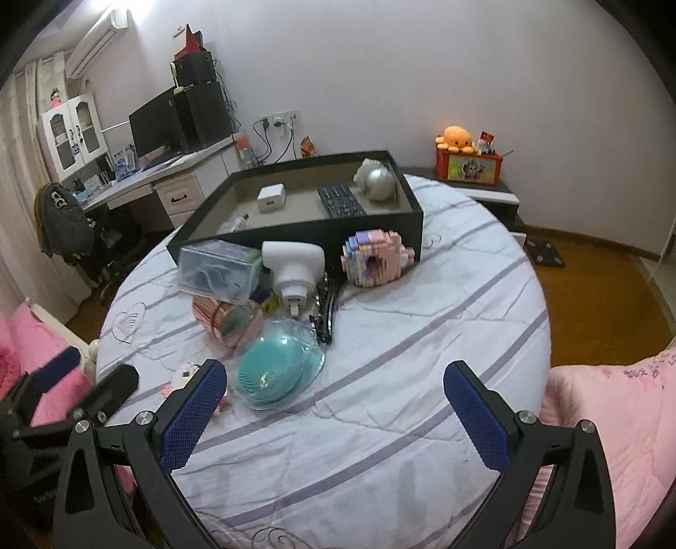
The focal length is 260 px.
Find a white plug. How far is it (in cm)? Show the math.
Pixel: (292, 270)
Edge pixels: (293, 242), (293, 317)
Apparent span = 317 − 242 = 75 px
Real span ≈ 6.5 cm
Depth = focal length × real span ÷ apparent span = 260 × 6.5 ÷ 75 = 22.5 cm
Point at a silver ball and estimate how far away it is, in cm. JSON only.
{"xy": [377, 184], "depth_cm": 33.3}
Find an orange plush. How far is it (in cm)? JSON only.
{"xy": [458, 137], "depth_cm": 96.2}
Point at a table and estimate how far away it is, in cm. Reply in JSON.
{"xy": [423, 358], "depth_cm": 17.6}
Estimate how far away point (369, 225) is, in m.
0.23
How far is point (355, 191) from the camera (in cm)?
39.3
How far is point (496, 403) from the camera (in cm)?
7.0
